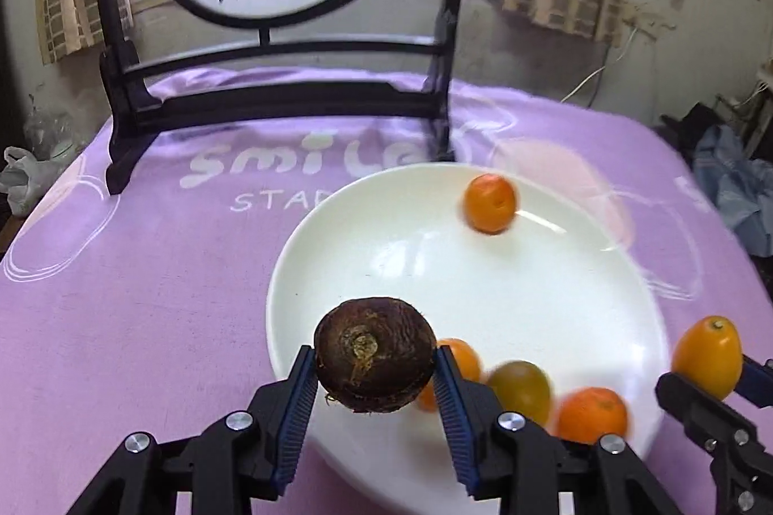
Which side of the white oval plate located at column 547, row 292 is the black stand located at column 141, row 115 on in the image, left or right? left
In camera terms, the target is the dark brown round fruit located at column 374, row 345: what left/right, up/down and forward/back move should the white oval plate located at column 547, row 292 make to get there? left by 125 mm, down by 9 mm and back by 116 mm
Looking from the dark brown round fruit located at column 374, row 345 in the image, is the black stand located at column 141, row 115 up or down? up
